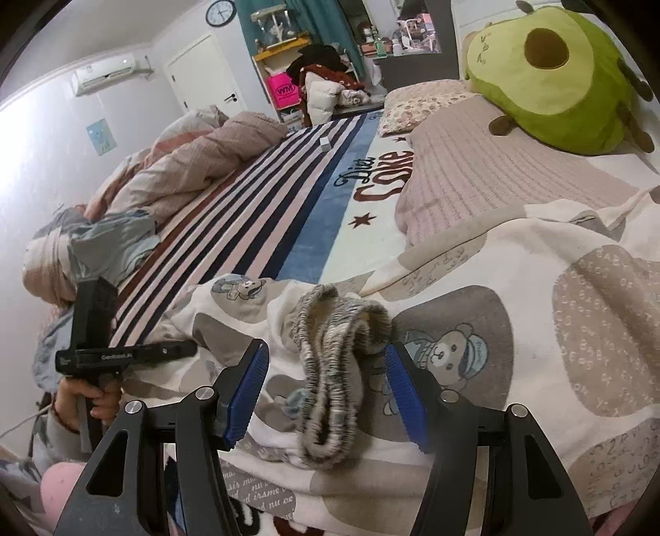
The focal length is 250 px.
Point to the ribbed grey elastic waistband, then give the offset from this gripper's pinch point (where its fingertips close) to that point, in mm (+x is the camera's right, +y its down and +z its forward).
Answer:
(334, 371), offset (4, 12, 2)

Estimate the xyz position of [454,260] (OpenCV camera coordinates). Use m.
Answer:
(0.083, -0.013, 0.148)

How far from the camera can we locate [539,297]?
9.2 centimetres

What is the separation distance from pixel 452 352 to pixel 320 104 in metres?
1.916

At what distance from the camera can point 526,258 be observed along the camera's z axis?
108 mm

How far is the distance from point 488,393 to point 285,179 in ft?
2.096

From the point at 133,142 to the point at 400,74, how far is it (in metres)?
2.798

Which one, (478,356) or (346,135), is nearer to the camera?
(478,356)

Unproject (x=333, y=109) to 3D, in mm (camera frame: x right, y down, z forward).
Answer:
(62, -1241, 1542)

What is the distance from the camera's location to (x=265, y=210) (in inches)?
20.03

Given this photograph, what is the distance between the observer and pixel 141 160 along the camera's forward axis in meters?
0.705

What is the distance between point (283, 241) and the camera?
39.4 centimetres

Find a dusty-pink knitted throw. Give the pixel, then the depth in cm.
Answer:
(495, 177), 20.7 cm

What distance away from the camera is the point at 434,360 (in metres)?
0.118

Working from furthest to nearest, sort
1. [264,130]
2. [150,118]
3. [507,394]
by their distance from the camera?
1. [150,118]
2. [264,130]
3. [507,394]

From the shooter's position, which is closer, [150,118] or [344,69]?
[344,69]

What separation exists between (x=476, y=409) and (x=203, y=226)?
2.119ft

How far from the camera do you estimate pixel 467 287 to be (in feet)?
0.415

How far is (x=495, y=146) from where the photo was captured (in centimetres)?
25.0
